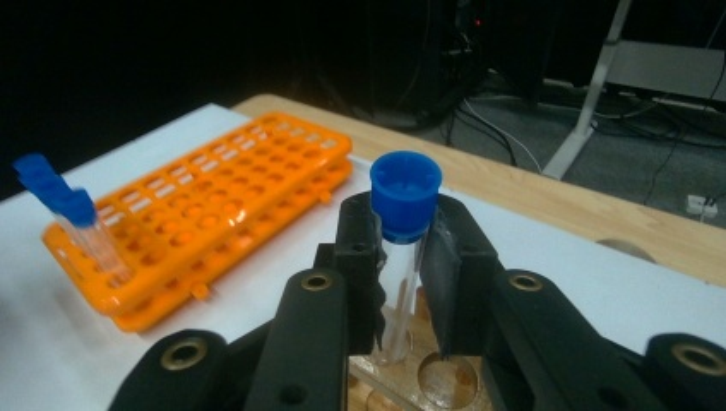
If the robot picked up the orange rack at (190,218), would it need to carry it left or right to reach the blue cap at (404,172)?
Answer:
Right
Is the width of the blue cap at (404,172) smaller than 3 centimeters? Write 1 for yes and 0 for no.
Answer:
1
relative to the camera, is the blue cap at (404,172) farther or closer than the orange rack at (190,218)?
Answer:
Closer
